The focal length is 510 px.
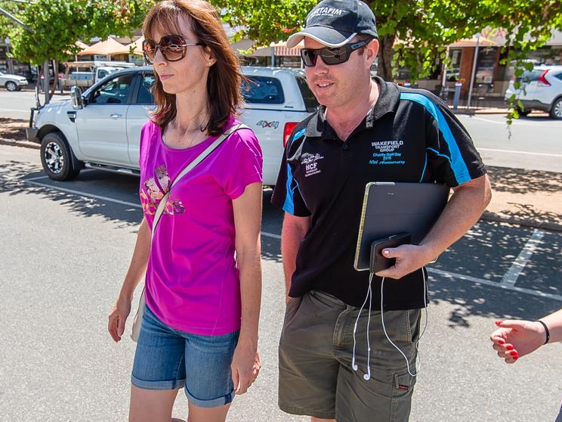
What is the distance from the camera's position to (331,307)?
190cm

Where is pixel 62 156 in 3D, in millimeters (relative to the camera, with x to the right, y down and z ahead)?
(-3609, -890, 8205)

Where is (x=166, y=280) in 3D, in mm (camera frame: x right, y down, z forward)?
(-418, 252, 1855)

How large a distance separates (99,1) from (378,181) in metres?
12.9

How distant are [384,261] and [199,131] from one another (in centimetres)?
78

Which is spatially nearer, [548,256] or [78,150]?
[548,256]

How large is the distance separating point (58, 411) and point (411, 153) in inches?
89.7

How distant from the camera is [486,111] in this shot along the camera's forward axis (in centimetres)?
2189

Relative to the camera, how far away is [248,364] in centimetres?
179

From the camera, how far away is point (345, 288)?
186cm

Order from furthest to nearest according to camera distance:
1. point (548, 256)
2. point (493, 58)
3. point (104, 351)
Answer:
point (493, 58), point (548, 256), point (104, 351)

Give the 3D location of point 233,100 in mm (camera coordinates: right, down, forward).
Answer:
(-181, -414, 1912)

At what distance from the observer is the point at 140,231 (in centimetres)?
211

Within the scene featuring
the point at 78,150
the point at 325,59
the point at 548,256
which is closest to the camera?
the point at 325,59

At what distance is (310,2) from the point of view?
794 cm

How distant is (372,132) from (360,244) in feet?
1.28

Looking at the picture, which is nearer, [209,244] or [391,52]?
[209,244]

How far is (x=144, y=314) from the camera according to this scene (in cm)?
200

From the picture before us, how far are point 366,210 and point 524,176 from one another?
891 cm

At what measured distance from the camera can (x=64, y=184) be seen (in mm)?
8147

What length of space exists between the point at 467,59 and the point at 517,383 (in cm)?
2781

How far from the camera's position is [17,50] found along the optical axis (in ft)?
41.7

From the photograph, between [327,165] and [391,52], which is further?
[391,52]
